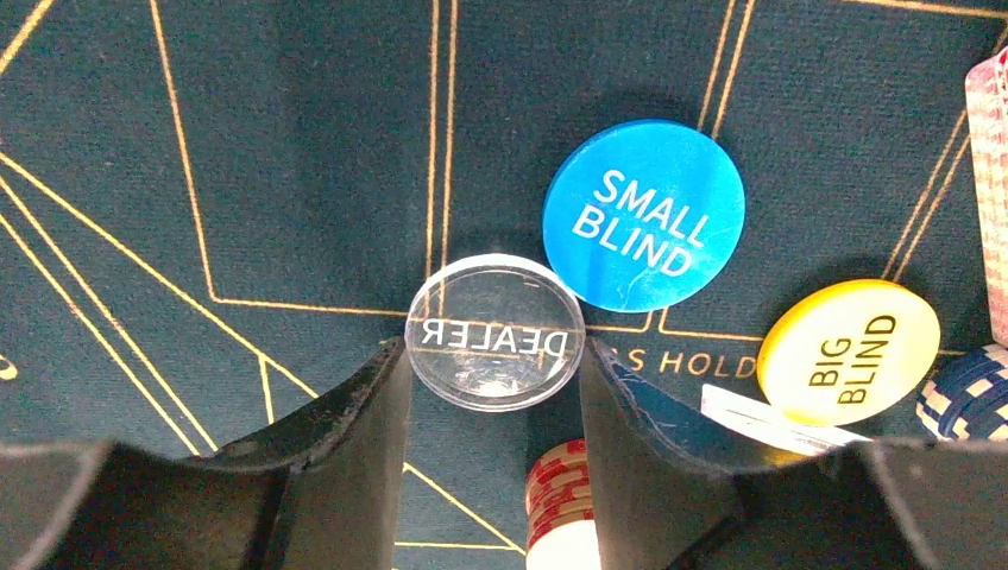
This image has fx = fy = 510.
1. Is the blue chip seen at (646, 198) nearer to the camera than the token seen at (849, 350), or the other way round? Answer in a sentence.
Comparing the token seen at (849, 350) with the blue chip seen at (646, 198), the nearer to the camera is the blue chip.
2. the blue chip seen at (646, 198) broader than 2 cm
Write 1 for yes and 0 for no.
1
